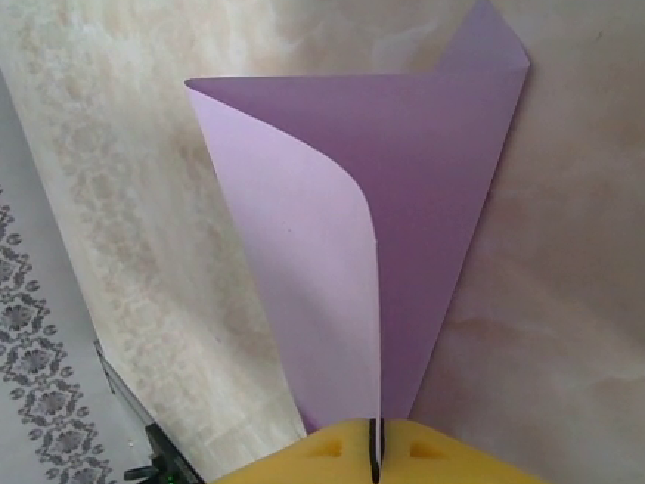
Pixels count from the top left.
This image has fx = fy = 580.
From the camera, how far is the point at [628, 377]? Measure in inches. 3.9 in
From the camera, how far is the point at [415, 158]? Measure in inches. 4.0 in
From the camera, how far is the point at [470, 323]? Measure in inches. 5.2 in
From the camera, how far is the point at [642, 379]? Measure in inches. 3.9 in
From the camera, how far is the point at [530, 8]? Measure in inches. 3.6 in
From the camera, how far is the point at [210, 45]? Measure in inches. 7.7 in
